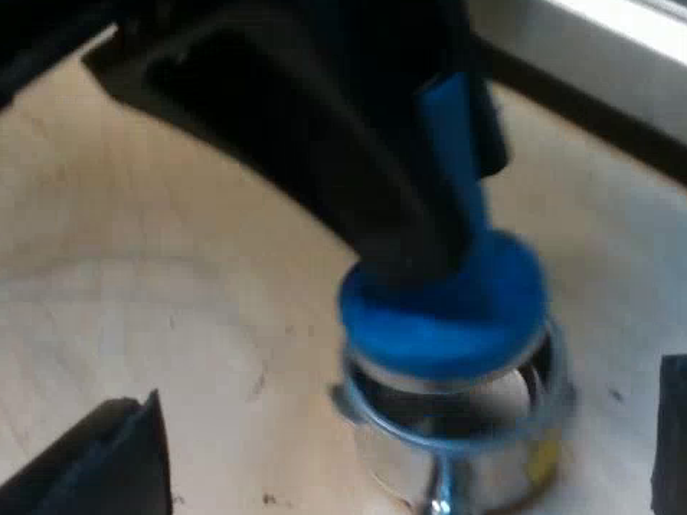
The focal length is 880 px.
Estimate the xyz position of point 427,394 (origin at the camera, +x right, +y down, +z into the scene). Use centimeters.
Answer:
(1.9, 3.2, 20.3)

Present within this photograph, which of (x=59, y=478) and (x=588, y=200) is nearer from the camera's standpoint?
(x=59, y=478)

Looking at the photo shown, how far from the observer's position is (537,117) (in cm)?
33.8

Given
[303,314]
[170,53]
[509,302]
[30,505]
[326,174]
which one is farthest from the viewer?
[303,314]

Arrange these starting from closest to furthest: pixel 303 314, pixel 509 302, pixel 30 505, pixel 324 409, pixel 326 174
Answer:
pixel 30 505 < pixel 326 174 < pixel 509 302 < pixel 324 409 < pixel 303 314

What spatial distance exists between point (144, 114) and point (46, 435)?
0.500ft

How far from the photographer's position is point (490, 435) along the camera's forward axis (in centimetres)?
20.7

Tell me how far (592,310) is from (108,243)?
17.5cm

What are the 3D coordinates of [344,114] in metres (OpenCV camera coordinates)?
(0.000, -0.025, 0.155)

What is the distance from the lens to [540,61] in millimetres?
314

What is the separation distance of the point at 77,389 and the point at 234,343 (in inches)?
2.03

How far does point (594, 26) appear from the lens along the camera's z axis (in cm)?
28.9

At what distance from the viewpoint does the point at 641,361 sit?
263 mm

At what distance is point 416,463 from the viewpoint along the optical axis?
0.726 ft

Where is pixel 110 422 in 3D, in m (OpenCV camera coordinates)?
(-0.025, 0.018, 0.098)

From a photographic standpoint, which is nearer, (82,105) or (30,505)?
(30,505)

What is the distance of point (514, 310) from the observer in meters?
0.194

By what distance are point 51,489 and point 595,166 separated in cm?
26.9

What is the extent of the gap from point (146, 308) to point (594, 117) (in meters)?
0.180

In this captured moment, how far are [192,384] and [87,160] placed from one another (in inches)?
4.90

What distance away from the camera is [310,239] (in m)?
0.316

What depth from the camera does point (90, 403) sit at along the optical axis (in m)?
0.285

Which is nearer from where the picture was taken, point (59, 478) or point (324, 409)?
point (59, 478)
